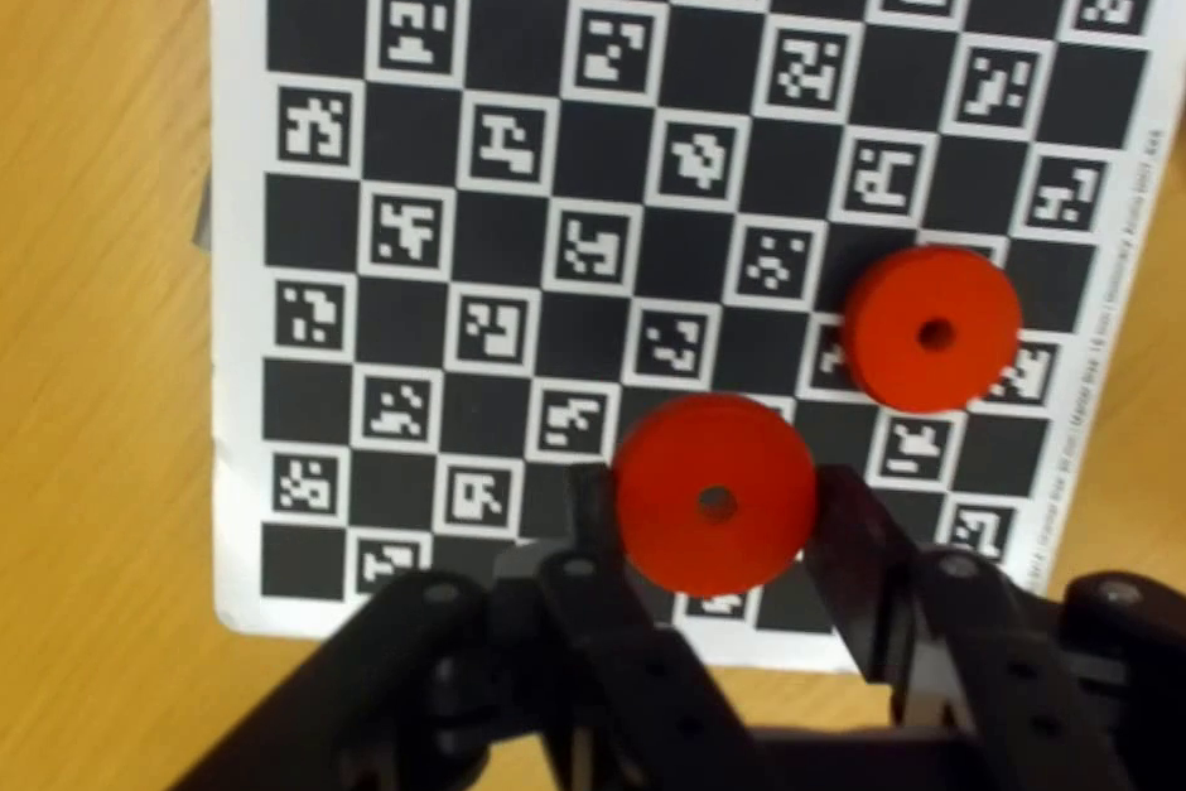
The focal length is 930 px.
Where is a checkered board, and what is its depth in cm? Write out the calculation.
Position in the image: (584, 148)
Edge pixels: (215, 287), (1127, 287)
Size in the image = 1127 − 215 = 912 px
True size ≈ 20.0 cm
Distance from the camera = focal length × true size / size in the image = 930 × 20.0 / 912 = 20.4 cm
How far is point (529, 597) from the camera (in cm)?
12.6
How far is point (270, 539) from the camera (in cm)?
21.9
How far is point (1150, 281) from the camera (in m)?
0.210
